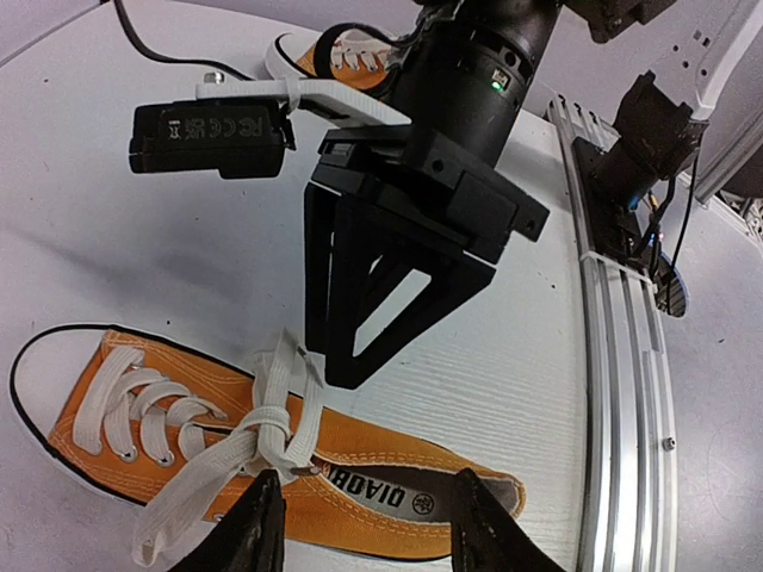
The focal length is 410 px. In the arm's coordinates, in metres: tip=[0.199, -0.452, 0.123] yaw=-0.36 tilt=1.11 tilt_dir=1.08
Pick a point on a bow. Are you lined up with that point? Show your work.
Bow: pixel (271, 437)
Where the gripper would land if lowered straight down: (331, 503)
Offset right in the image ≈ -0.026 m
Offset up in the image ≈ 0.019 m
Image right, in the arm's axes = (cos(yaw), sin(yaw)) = (cos(-0.36), sin(-0.36)) = (0.936, -0.352)
Image up, in the arm's axes = (-sin(yaw), cos(yaw)) = (0.352, 0.936)
Move = offset right · image right + offset up · image up = -0.026 · (0.936, -0.352) + 0.019 · (0.352, 0.936) = (-0.018, 0.027) m
New position = tip + move = (0.199, -0.452) + (-0.018, 0.027) = (0.181, -0.425) m
Length of the move = √((-0.018)² + 0.027²) = 0.032 m
Lined up (within 0.02 m)? 0.032 ≥ 0.02, so no
